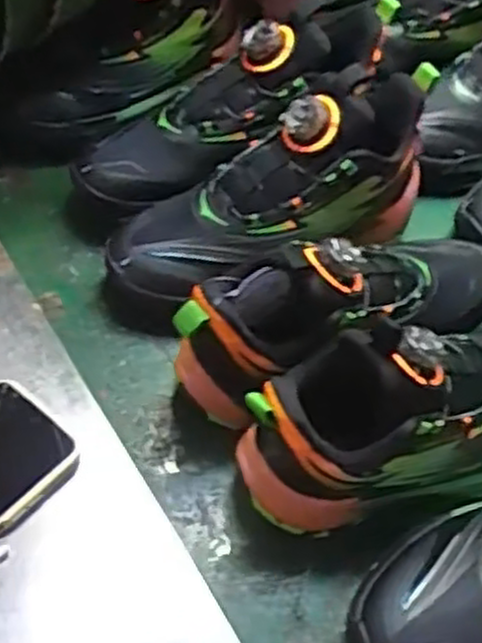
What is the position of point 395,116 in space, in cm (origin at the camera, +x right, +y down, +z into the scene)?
(10.7, -14.0, 57.5)

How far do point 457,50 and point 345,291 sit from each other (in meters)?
0.327

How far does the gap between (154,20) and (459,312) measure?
326mm

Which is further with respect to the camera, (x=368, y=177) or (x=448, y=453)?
(x=368, y=177)

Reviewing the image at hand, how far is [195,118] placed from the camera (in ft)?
1.962

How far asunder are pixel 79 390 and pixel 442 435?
9.24 inches

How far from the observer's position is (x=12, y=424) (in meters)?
0.721

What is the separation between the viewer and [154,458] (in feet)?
1.726

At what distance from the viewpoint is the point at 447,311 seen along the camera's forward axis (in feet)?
1.823

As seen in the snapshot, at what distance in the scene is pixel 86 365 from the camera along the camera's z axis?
559mm

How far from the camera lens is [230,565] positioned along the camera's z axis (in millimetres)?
484

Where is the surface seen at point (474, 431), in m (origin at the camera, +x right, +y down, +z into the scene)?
(0.142, 0.068, 0.477)

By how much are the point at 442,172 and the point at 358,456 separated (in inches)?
12.14

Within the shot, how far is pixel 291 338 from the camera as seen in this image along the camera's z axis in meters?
0.483

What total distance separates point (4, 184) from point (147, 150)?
0.453ft

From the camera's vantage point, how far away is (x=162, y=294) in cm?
56.4

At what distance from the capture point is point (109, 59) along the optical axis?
648mm

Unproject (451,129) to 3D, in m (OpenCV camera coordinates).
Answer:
(0.169, -0.151, 0.663)

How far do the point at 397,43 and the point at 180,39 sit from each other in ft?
0.601
